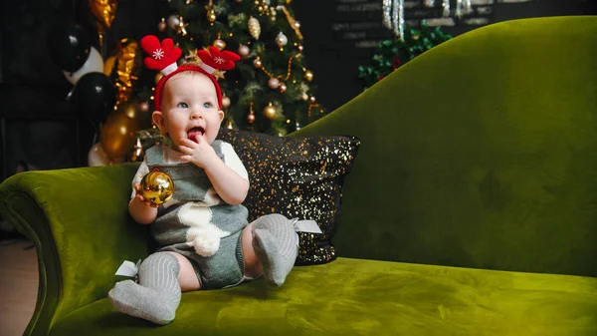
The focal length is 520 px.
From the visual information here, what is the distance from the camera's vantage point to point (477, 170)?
59.1 inches

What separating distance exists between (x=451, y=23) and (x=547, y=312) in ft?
9.97

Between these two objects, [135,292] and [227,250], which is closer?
[135,292]

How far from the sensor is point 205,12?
3174 mm

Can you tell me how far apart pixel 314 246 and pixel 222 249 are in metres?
0.31

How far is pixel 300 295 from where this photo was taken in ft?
3.90

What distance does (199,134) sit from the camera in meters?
1.32

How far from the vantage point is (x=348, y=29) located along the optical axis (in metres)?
3.96

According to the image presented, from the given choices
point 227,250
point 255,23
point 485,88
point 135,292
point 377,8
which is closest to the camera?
point 135,292

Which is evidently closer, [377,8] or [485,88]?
[485,88]

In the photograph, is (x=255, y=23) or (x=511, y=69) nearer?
(x=511, y=69)

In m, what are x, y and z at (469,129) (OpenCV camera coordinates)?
(0.50, -0.11, 1.52)

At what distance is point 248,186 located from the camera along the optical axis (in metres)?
1.37

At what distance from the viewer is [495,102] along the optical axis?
1.50m

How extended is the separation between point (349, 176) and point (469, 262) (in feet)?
1.43

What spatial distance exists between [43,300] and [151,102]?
236 cm

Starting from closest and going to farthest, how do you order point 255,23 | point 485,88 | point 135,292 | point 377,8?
point 135,292 → point 485,88 → point 255,23 → point 377,8

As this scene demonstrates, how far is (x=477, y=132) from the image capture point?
1512 mm

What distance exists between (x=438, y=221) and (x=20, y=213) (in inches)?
43.5

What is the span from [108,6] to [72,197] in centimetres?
282

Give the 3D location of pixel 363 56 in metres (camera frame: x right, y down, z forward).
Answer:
(0.49, -0.84, 3.94)

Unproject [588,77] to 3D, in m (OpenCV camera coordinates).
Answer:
(0.80, -0.25, 1.43)

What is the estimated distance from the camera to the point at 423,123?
5.16 feet
